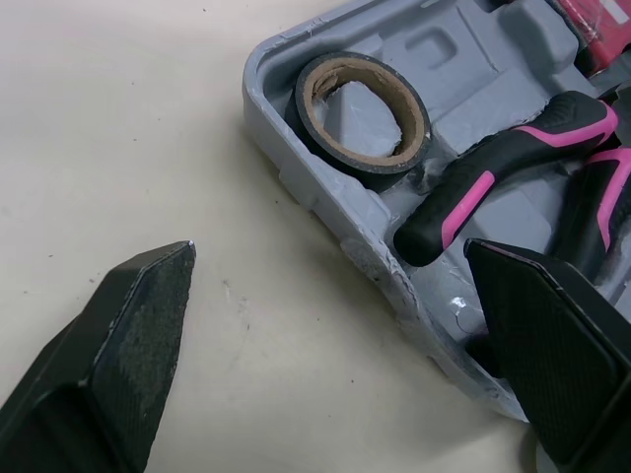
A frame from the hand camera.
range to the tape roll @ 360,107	11.1 cm
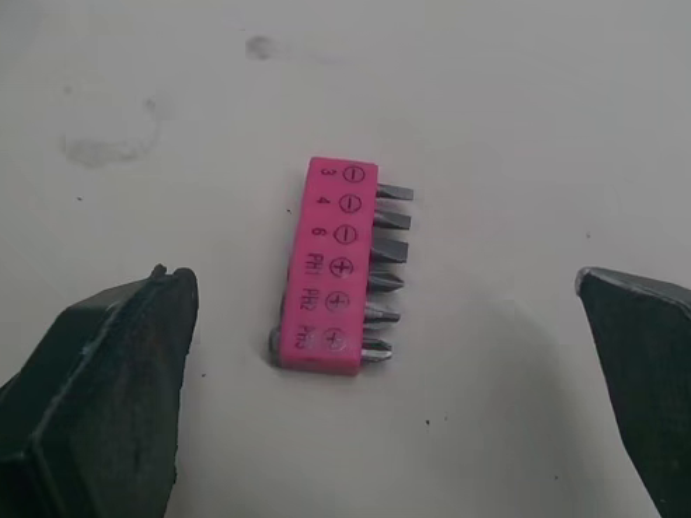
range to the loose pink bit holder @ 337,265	12.0 cm
